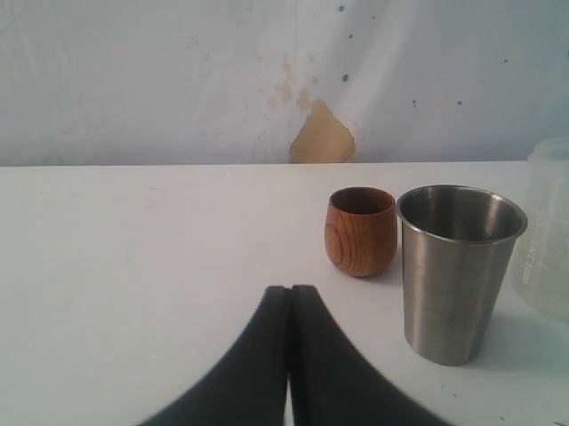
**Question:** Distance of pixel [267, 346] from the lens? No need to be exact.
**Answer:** 0.08 m.

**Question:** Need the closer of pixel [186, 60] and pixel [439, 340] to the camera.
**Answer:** Pixel [439, 340].

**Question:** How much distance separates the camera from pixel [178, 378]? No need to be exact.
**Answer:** 0.34 m.

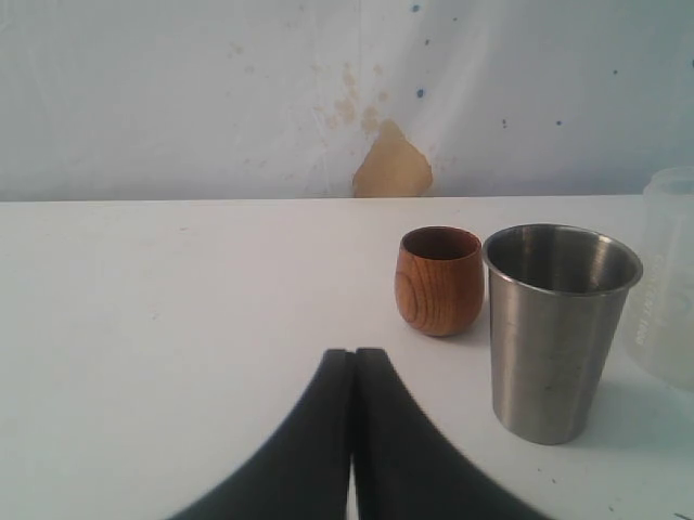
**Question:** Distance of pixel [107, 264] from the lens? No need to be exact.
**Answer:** 0.58 m.

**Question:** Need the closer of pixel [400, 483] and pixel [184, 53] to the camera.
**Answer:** Pixel [400, 483].

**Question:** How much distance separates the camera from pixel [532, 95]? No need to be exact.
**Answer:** 0.68 m.

